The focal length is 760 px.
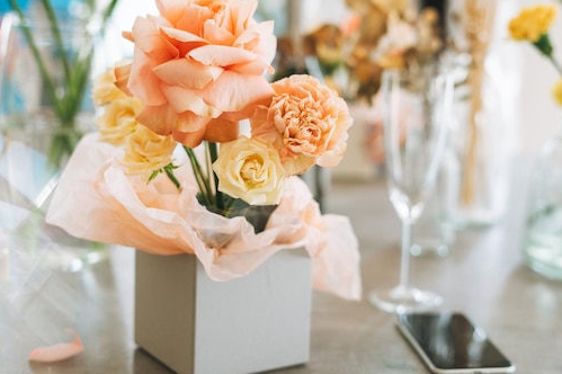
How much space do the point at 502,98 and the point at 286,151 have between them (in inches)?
32.7

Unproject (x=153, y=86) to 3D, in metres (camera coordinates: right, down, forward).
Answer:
(-0.09, -0.07, 0.55)

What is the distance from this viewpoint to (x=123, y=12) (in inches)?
139

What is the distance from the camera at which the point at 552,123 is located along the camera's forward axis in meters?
3.24

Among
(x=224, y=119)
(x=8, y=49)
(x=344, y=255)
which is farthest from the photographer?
(x=8, y=49)

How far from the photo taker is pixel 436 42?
1.11 metres

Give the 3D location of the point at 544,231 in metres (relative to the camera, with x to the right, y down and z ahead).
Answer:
(0.36, 0.06, 1.02)

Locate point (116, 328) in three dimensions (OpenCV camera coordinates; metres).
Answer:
(-0.16, 0.14, 0.77)

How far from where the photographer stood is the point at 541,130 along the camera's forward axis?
3.26 m

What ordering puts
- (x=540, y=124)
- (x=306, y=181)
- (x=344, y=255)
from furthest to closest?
1. (x=540, y=124)
2. (x=306, y=181)
3. (x=344, y=255)

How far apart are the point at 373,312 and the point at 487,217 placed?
1.62 ft

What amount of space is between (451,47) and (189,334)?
2.30 feet

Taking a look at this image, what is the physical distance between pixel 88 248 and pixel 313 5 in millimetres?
890

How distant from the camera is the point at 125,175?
1.99 feet

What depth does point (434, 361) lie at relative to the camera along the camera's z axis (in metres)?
0.70

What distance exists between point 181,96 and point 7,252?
26 centimetres

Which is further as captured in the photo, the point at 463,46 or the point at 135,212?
the point at 463,46

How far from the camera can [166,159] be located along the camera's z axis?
1.89 feet

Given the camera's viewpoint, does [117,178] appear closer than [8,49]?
Yes

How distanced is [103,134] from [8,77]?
1.12 feet

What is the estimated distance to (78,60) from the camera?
913mm

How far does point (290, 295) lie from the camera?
0.67 m

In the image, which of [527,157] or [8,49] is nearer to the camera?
[8,49]
